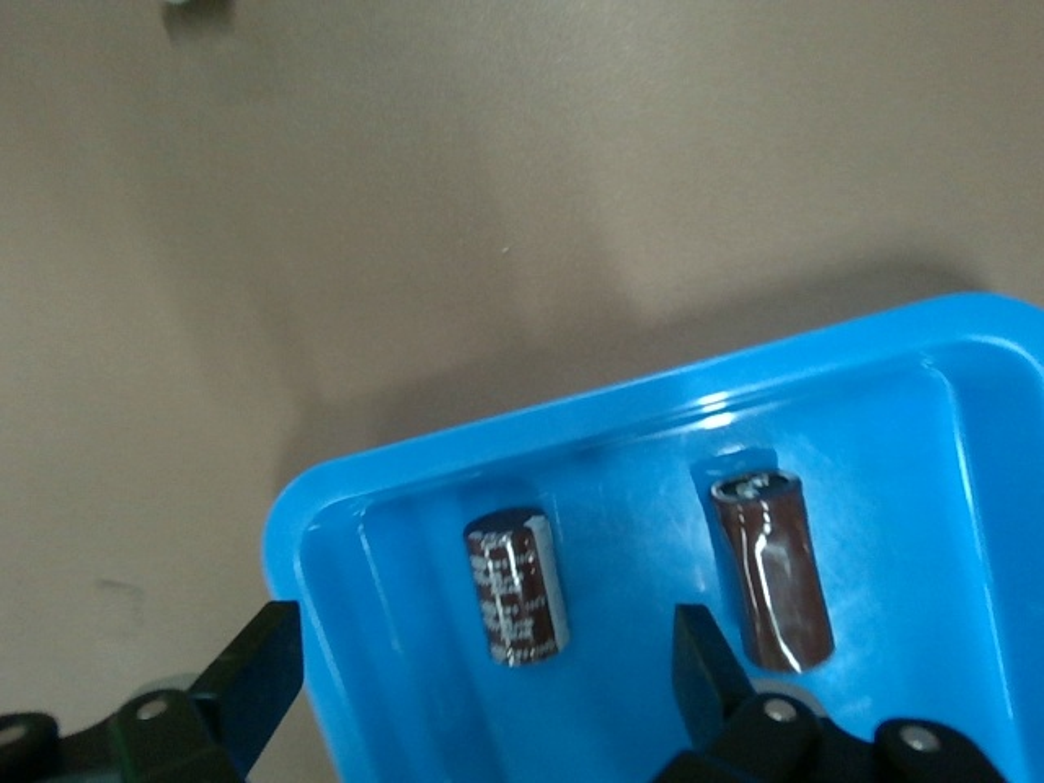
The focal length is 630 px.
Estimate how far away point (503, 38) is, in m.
0.207
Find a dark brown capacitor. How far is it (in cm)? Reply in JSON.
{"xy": [509, 542], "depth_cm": 20.5}
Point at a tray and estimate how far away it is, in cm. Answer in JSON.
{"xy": [904, 415], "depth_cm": 21.3}
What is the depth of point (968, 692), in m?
0.228
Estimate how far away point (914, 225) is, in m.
0.205
